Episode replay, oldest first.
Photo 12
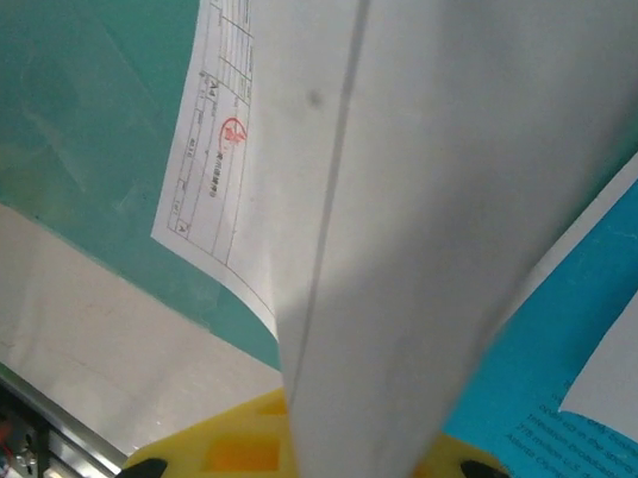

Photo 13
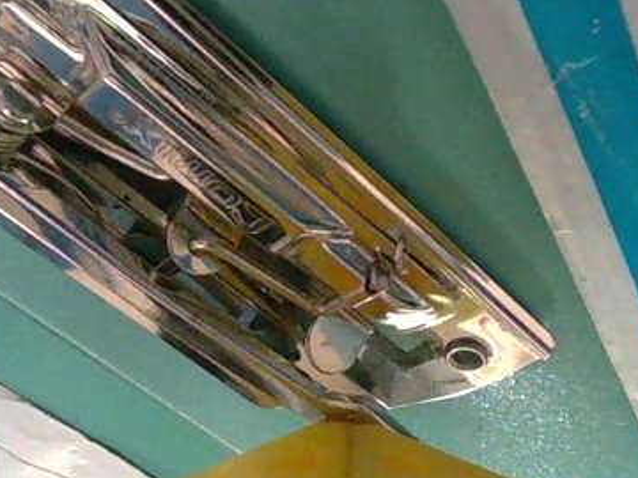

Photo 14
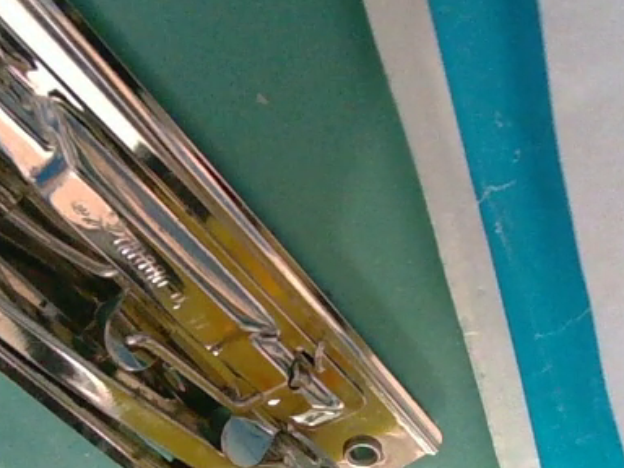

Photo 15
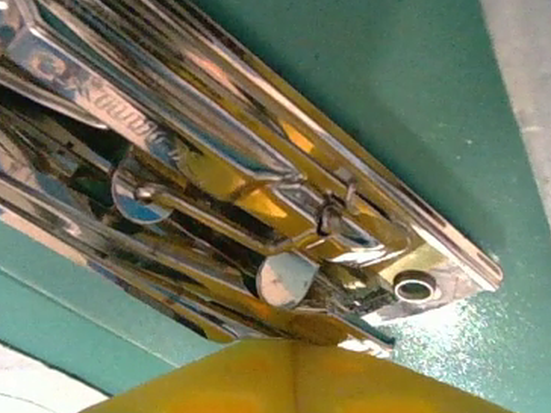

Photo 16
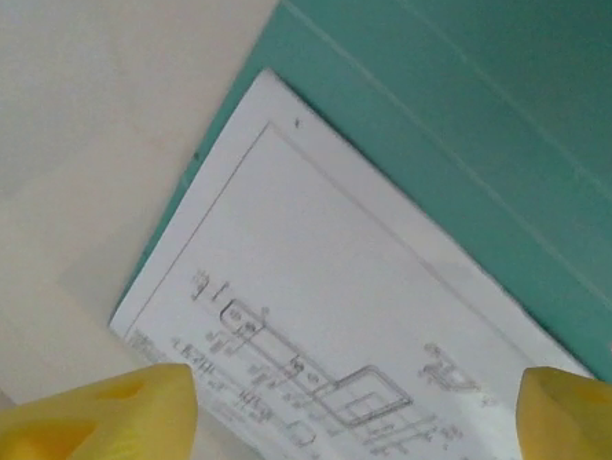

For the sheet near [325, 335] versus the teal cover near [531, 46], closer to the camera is the teal cover.
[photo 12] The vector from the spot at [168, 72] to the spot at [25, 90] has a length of 11 centimeters.
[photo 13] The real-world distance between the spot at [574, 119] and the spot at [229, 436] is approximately 8 centimeters.
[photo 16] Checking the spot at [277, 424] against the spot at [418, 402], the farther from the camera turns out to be the spot at [277, 424].
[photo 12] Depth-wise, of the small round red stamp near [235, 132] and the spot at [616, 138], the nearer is the spot at [616, 138].
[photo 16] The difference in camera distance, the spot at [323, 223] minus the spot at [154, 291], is -9 centimeters.
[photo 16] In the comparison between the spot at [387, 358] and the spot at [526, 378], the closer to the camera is the spot at [526, 378].
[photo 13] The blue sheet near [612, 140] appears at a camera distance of 7 centimeters.
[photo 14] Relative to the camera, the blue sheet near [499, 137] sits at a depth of 7 centimeters.
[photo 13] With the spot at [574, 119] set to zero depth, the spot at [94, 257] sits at 2 centimeters.
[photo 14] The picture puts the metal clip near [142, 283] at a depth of 8 centimeters.
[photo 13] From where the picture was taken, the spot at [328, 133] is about 7 centimeters away.
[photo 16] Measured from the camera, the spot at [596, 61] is 10 centimeters away.
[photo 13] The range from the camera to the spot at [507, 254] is 8 centimeters.
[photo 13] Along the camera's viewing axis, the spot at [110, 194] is 8 centimeters out.
